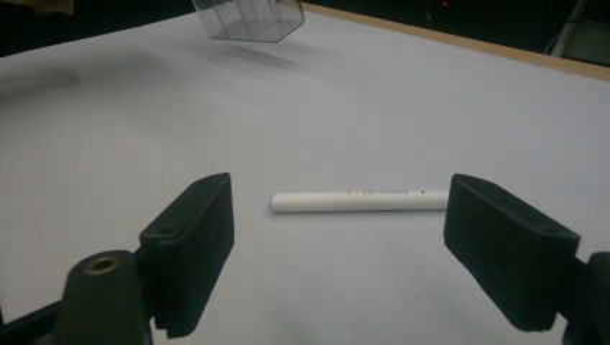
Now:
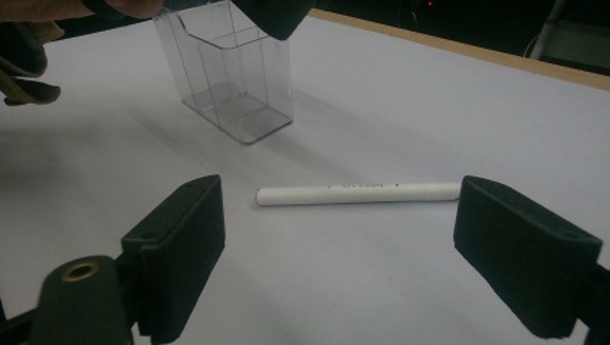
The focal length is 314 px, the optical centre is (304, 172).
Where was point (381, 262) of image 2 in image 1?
[400, 273]
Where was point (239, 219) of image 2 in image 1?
[252, 225]
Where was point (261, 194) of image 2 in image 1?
[275, 200]
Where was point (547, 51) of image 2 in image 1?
[569, 48]
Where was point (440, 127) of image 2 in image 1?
[460, 130]
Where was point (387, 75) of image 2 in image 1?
[404, 76]
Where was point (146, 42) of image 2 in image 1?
[160, 44]
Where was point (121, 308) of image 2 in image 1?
on the gripper
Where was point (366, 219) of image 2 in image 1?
[383, 227]
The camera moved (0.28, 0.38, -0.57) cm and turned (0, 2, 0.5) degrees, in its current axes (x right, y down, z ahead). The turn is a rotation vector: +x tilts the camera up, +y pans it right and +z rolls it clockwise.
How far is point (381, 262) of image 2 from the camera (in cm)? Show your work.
Match in image 1: (400, 273)
Lens distortion: small
Corrected for the turn = (400, 273) rotated by (0, -2, -0.5) degrees = (389, 271)
Disparity in y = 271 - 262 = 9 px, too small to triangulate
Depth by eye: about 18.7 cm
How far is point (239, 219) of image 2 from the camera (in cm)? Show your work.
Match in image 1: (252, 225)
Lens distortion: small
Corrected for the turn = (252, 225) rotated by (0, -2, -0.5) degrees = (241, 226)
Disparity in y = 226 - 219 = 7 px, too small to triangulate
Depth by eye: about 21.5 cm
